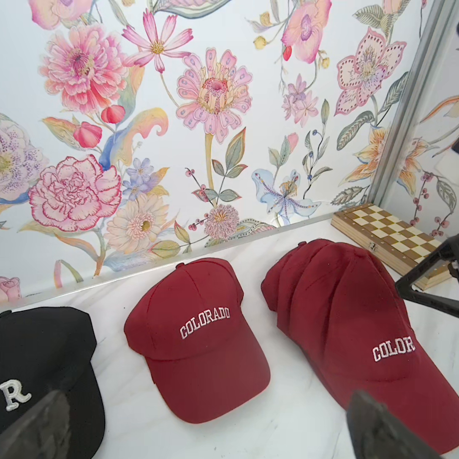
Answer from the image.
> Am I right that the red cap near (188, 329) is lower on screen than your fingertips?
no
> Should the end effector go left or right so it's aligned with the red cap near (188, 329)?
left
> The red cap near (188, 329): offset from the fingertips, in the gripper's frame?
left by 2.7 cm, down by 18.1 cm, forward by 23.5 cm
